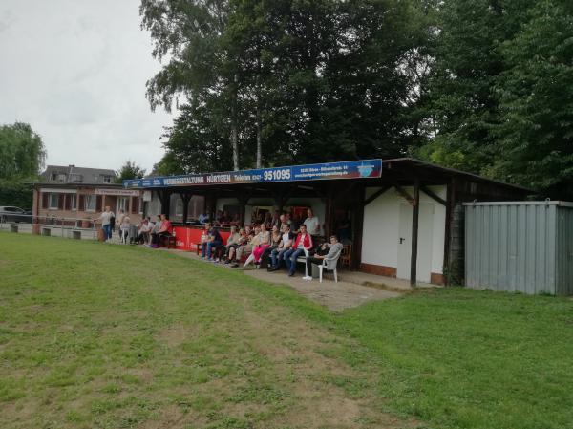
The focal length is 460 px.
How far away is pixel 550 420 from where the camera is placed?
11.9 feet

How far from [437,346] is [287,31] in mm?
21508

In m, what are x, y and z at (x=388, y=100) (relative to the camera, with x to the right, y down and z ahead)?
(5.73, -6.41, 25.83)

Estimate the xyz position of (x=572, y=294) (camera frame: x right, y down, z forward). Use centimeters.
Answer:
(598, 168, 959)

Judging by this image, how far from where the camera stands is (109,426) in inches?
136

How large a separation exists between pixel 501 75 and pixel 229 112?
1382 centimetres

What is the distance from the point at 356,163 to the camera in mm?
10125

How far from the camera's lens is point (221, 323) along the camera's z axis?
6387 millimetres

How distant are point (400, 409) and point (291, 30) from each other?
2316cm

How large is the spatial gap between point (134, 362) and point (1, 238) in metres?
16.7

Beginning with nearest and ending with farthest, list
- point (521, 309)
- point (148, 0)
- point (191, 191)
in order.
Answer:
1. point (521, 309)
2. point (191, 191)
3. point (148, 0)

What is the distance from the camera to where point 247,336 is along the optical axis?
5793 millimetres

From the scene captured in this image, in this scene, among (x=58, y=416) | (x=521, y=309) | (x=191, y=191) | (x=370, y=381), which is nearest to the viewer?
(x=58, y=416)

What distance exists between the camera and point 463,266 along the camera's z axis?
10.9 metres

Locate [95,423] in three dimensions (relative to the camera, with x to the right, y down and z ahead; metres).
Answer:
(-1.47, 1.60, 3.51)

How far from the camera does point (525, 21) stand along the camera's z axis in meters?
16.2

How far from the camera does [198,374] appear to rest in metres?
4.48

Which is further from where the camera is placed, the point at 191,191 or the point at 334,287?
the point at 191,191

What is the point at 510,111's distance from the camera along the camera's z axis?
12.9 m

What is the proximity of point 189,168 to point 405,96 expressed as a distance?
50.2 feet

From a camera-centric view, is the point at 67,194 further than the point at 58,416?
Yes

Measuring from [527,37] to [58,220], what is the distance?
21869 mm

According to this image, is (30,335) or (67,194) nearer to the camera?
(30,335)
